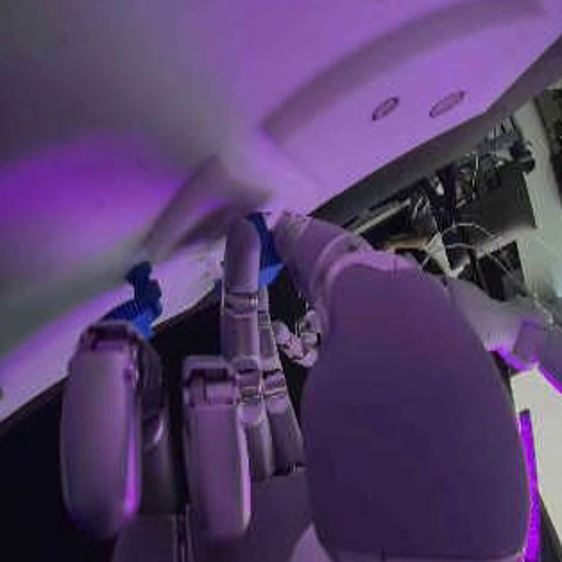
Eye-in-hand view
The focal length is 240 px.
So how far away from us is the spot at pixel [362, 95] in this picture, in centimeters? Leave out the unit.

7.1

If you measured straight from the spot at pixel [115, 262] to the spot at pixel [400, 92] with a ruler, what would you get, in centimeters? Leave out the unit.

12.6

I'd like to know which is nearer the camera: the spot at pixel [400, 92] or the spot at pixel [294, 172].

spot at pixel [400, 92]

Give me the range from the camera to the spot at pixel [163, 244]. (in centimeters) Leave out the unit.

9.5

